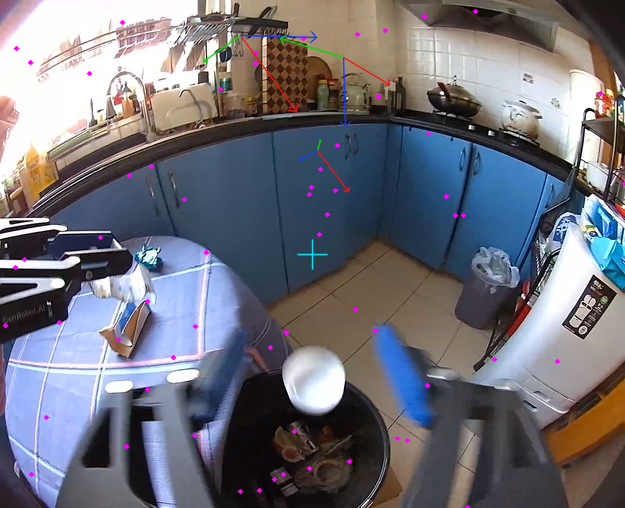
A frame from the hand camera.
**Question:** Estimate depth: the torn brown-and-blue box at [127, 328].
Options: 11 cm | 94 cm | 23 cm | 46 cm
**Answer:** 23 cm

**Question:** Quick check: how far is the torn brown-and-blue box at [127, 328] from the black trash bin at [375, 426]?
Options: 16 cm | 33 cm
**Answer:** 33 cm

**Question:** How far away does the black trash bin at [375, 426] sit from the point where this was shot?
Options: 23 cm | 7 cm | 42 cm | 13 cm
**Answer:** 23 cm

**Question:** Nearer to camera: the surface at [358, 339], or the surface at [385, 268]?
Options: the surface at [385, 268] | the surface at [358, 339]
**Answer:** the surface at [358, 339]

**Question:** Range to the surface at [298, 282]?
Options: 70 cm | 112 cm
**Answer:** 112 cm

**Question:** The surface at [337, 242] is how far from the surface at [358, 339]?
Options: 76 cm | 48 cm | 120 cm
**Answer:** 48 cm

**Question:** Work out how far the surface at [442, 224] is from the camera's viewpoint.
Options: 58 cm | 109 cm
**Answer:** 109 cm

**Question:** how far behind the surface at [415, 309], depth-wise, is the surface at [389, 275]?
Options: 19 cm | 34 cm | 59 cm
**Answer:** 19 cm

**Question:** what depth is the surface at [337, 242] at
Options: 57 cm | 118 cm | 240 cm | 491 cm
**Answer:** 118 cm

